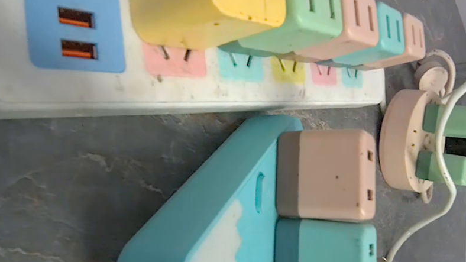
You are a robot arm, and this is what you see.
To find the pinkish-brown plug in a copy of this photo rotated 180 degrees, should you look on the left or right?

Left.

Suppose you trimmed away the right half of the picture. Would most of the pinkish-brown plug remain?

No.

